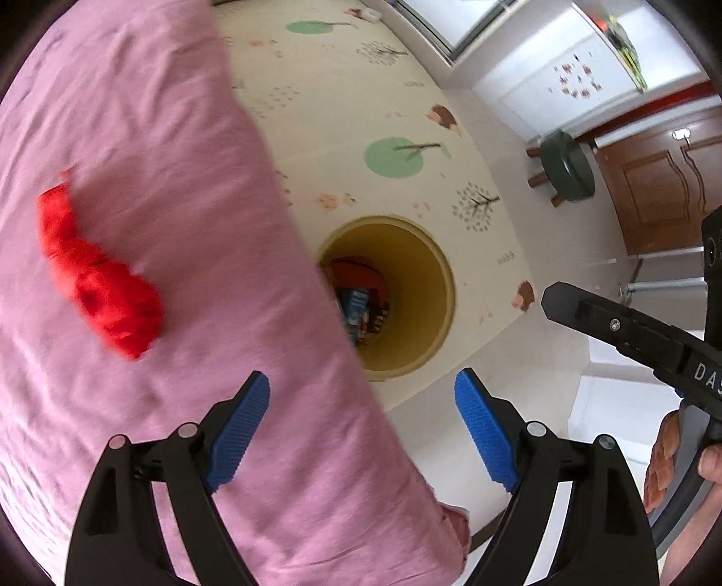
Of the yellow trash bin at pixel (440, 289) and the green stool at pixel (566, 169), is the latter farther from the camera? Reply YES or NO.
YES
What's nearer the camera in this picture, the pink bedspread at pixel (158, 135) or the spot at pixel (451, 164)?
pink bedspread at pixel (158, 135)
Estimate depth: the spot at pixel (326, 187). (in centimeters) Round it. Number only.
72
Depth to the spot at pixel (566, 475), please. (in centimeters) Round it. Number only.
6
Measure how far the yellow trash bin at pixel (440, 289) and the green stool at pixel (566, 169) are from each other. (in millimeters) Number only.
902
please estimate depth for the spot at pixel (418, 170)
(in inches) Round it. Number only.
32
